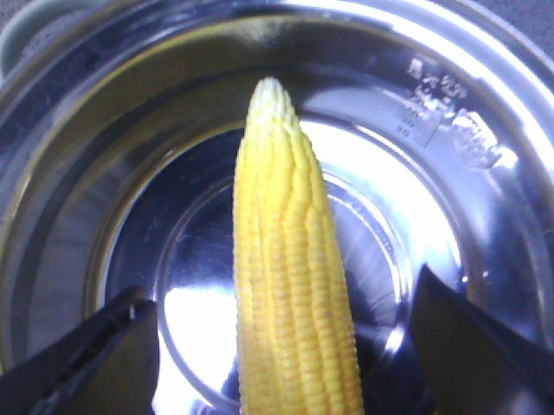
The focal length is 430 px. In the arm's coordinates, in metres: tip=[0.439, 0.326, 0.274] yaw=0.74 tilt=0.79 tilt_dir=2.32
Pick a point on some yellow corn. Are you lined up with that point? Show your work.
Yellow corn: pixel (297, 349)
Where the gripper would land, going straight down: (286, 330)
Error right in the picture ≈ 0.004 m
Error up in the picture ≈ -0.006 m
Picture right, in the arm's axes = (cos(yaw), sin(yaw)) = (cos(0.74), sin(0.74)) = (0.738, 0.674)
Picture up, in the arm's axes = (-sin(yaw), cos(yaw)) = (-0.674, 0.738)
Move = error right × picture right + error up × picture up = 0.004 × (0.738, 0.674) + (-0.006) × (-0.674, 0.738) = (0.007, -0.002) m
Target = tip + move = (0.439, 0.326) + (0.007, -0.002) = (0.446, 0.324) m
Distance to move = √(0.007² + (-0.002)²) = 0.007 m
Lined up (within 0.02 m)? 0.007 < 0.02, so yes
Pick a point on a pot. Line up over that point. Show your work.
Pot: pixel (424, 101)
Where the gripper would land, going straight down: (286, 330)
Error right in the picture ≈ 0.065 m
Error up in the picture ≈ 0.098 m
Picture right, in the arm's axes = (cos(yaw), sin(yaw)) = (cos(0.74), sin(0.74)) = (0.738, 0.674)
Picture up, in the arm's axes = (-sin(yaw), cos(yaw)) = (-0.674, 0.738)
Move = error right × picture right + error up × picture up = 0.065 × (0.738, 0.674) + 0.098 × (-0.674, 0.738) = (-0.018, 0.116) m
Target = tip + move = (0.439, 0.326) + (-0.018, 0.116) = (0.421, 0.442) m
Distance to move = √((-0.018)² + 0.116²) = 0.117 m
Lined up to begin with (within 0.02 m)? 0.117 ≥ 0.02, so no
